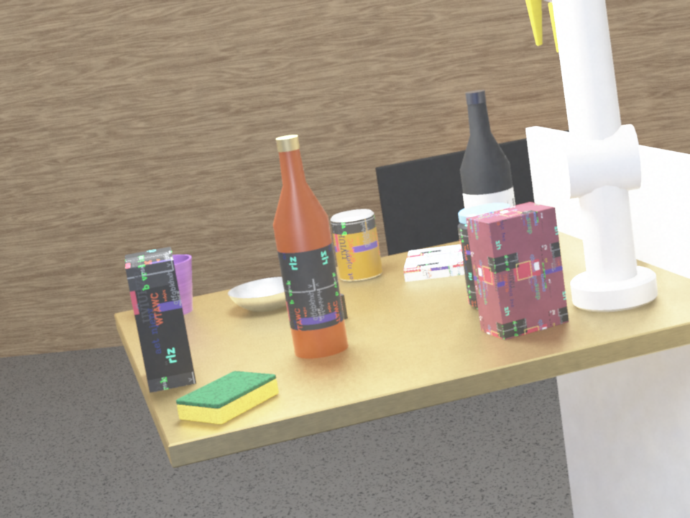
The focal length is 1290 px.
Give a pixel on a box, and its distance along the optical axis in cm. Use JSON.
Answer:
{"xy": [517, 270], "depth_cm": 170.4}

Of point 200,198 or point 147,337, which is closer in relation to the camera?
point 147,337

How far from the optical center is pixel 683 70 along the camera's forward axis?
494.2 centimetres

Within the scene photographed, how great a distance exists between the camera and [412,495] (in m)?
3.591

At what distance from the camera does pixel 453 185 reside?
177.68 inches

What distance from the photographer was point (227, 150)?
5.356m

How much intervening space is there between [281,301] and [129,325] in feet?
0.871

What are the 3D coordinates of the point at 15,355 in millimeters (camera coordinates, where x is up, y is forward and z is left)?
(-433, 5770, 1475)

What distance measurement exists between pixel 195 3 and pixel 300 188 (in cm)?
366.1

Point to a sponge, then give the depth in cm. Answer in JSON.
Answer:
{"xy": [227, 397], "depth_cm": 156.9}

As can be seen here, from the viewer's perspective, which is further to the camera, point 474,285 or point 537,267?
point 474,285

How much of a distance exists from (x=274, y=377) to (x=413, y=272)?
0.533m

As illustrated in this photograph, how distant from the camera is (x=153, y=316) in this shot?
5.602 ft

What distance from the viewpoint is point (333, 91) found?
5213mm

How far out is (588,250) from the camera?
1788mm

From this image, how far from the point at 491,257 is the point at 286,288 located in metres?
0.285

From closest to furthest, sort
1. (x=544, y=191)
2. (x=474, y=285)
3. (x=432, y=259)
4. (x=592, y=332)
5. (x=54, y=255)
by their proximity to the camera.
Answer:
(x=592, y=332) < (x=474, y=285) < (x=432, y=259) < (x=544, y=191) < (x=54, y=255)

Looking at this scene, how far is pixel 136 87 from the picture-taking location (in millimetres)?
5363

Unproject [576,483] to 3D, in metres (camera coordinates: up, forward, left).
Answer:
(-0.429, 2.473, -0.443)
